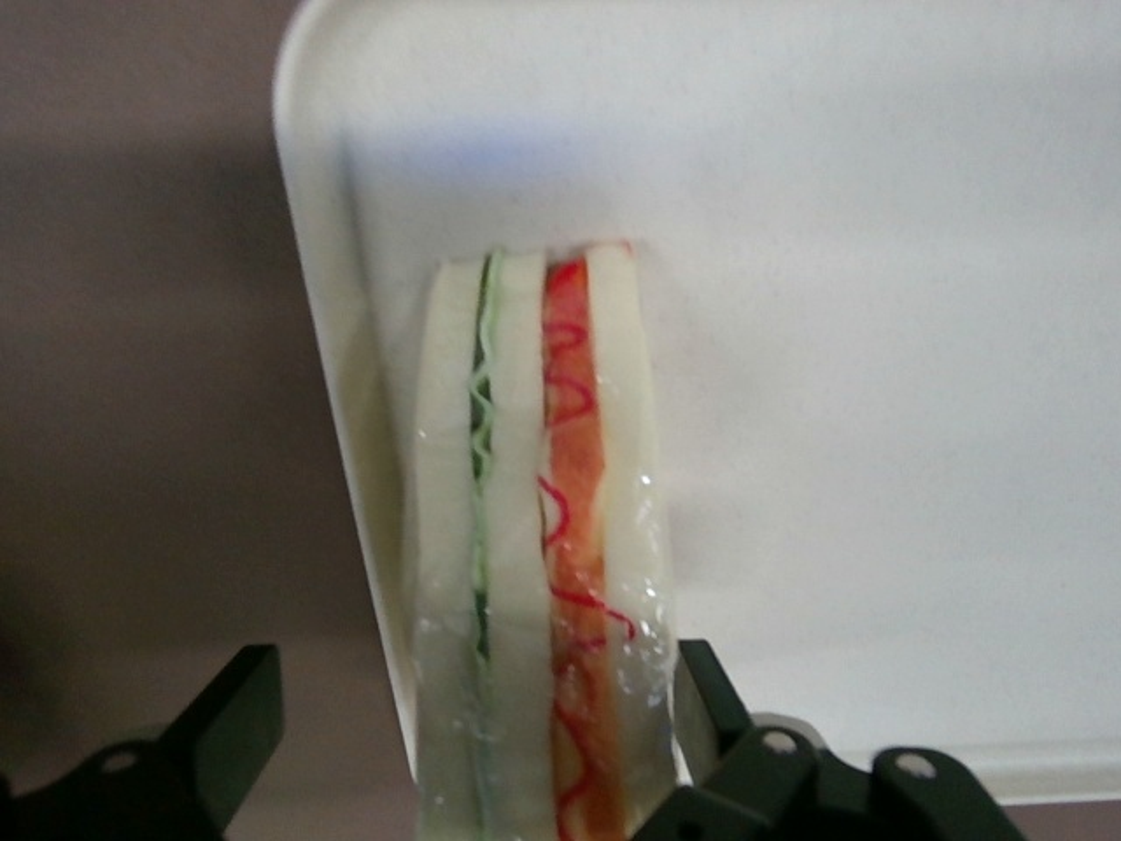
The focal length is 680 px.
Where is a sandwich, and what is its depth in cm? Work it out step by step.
Pixel: (535, 561)
Edge pixels: (416, 545), (668, 541)
Span in pixels = √((668 - 416)² + (545 - 541)²) = 252 px
Actual span ≈ 5.0 cm
Distance from the camera = focal length × actual span / span in pixels = 680 × 5.0 / 252 = 13.5 cm
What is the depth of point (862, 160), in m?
0.157
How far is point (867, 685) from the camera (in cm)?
23.4
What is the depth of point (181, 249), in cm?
16.4
